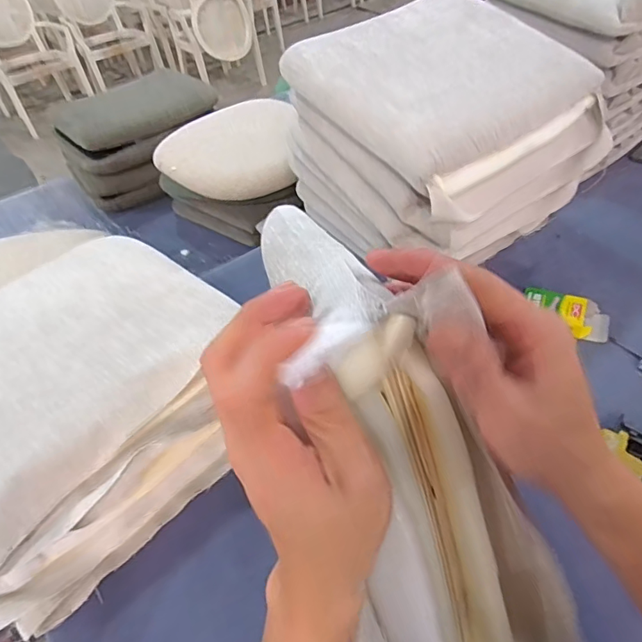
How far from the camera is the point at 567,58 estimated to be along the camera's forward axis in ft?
2.582

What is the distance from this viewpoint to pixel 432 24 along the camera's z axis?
861mm

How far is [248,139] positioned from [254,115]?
13.8 centimetres

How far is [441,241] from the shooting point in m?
0.717

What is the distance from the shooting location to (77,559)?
25.08 inches

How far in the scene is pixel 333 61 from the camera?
2.544 ft

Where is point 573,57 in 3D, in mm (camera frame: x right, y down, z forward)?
(431, -450, 788)

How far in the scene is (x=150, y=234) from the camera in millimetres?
1483

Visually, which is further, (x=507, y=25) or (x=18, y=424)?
(x=507, y=25)

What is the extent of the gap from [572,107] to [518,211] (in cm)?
19.6

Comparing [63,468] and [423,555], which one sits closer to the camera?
[423,555]

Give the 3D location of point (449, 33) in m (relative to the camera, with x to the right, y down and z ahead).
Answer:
(0.232, -0.518, 0.842)

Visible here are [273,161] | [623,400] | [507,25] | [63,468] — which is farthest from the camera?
[273,161]

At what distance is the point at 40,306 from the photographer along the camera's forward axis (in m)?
0.784

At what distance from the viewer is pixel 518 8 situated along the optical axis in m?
1.048

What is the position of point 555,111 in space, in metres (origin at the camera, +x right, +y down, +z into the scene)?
(0.391, -0.348, 0.772)

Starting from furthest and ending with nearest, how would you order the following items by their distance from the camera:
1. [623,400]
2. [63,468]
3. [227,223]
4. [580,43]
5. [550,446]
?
[227,223] > [580,43] > [623,400] > [63,468] > [550,446]

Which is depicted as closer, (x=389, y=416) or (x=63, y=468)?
(x=389, y=416)

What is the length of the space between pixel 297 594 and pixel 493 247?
954 mm

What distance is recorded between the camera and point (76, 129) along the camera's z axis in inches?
53.69

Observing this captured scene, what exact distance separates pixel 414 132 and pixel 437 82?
14.7 centimetres

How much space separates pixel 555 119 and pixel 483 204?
0.207 metres

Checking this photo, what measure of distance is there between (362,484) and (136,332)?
0.573 meters
